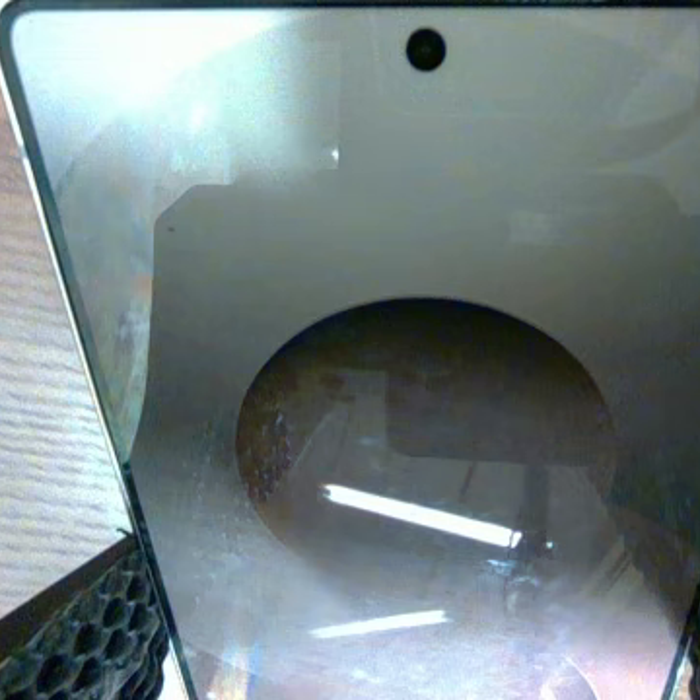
Centering the claw on the phone at (x=434, y=224) means moving it 0.3 cm to the right and 5.3 cm up.
